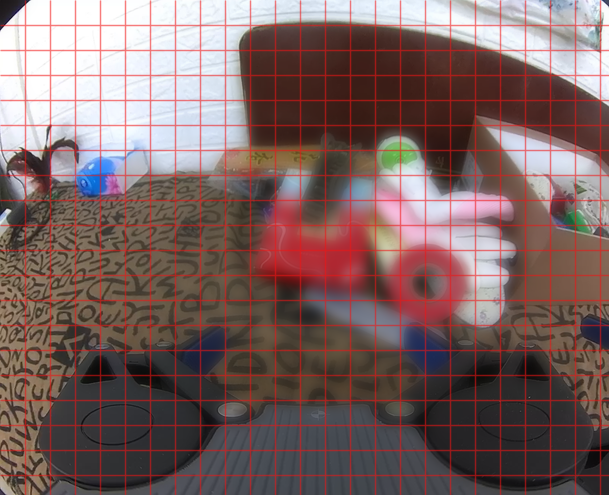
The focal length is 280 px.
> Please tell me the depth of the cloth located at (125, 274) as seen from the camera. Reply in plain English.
About 30.2 centimetres from the camera.
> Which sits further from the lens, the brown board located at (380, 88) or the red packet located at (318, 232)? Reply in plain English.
The brown board is more distant.
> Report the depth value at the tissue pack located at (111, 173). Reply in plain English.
Estimated at 41.1 centimetres.
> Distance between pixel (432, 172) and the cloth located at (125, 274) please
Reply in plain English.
~49.1 centimetres
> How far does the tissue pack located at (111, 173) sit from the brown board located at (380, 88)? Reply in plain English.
About 49.5 centimetres, straight-line.
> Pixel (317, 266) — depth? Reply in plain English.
Roughly 26.1 centimetres from the viewpoint.
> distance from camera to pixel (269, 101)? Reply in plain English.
I'd estimate 40.2 centimetres.
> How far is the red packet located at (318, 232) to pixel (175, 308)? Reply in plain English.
I get 17.0 centimetres.
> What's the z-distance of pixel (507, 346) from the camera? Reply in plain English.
Somewhere near 22.5 centimetres.
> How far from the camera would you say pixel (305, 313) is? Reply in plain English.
Pixel (305, 313) sits about 26.8 centimetres away.
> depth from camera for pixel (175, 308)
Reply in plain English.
27.2 centimetres, roughly.
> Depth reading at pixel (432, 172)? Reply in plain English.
Depth: 44.2 centimetres.
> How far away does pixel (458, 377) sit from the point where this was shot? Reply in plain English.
The depth is 7.2 centimetres.
